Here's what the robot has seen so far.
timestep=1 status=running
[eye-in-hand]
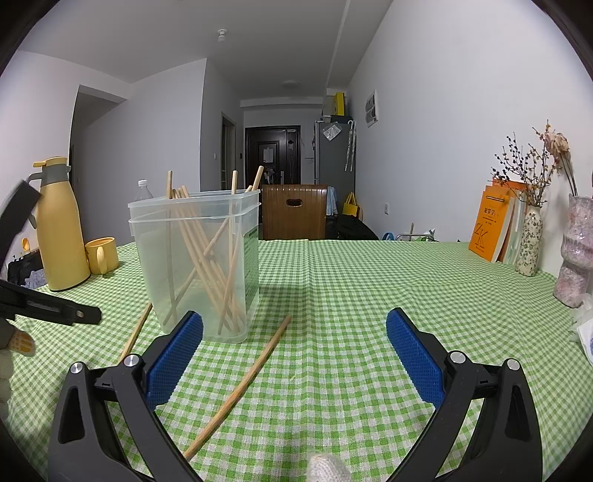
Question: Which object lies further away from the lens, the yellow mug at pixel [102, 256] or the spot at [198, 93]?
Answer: The spot at [198, 93]

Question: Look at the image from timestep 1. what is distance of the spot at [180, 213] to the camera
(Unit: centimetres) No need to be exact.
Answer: 21 cm

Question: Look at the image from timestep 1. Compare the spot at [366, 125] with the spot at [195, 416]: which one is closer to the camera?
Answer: The spot at [195, 416]

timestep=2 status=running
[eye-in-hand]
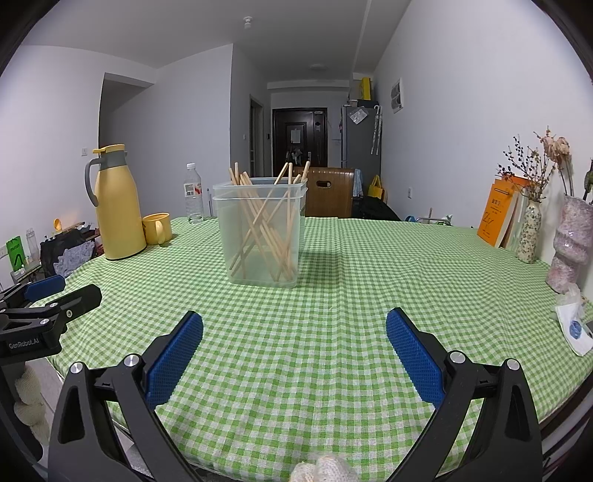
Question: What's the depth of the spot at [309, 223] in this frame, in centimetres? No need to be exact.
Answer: 76 cm

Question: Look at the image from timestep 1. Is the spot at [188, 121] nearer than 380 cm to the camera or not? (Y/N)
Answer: Y

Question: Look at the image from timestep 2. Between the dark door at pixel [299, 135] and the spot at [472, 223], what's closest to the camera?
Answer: The spot at [472, 223]

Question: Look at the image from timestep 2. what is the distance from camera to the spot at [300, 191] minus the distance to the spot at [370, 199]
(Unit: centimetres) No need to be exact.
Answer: -173 cm

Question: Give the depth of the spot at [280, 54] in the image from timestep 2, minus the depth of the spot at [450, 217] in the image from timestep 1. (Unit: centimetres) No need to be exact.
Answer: 159 cm

